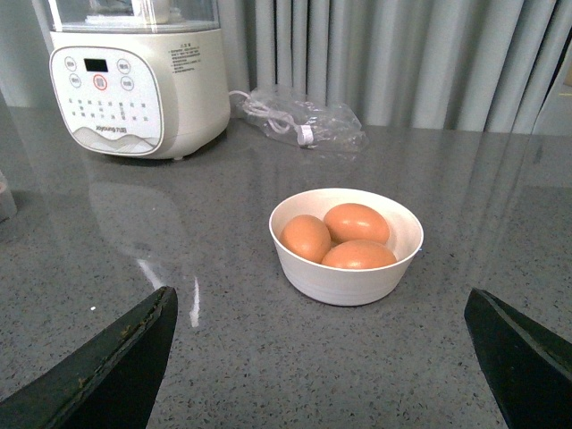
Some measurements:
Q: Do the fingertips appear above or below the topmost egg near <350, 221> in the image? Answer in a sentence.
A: The fingertips appear below the topmost egg near <350, 221> in the image.
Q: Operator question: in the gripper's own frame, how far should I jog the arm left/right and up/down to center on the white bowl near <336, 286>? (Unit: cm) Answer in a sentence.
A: The in-plane displacement from the gripper axis to the white bowl near <336, 286> amounts to 2.5 cm right and 9.0 cm down.
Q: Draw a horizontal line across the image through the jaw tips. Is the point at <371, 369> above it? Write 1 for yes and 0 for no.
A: 0.
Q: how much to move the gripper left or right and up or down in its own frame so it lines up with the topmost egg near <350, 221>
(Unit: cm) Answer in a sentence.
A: In gripper coordinates, pointing the fingers straight at the topmost egg near <350, 221> calls for a shift of 4.4 cm right and 7.9 cm down.
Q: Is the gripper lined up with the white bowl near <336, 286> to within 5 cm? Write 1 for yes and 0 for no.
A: 0
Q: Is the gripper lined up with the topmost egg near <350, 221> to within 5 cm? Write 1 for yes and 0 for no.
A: 0
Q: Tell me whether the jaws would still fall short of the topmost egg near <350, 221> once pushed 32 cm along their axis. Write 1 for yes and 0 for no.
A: 0
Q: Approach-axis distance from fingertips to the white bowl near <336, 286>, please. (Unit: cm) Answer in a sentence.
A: The remaining forward travel before the fingers are even with the white bowl near <336, 286> is 10.9 cm.
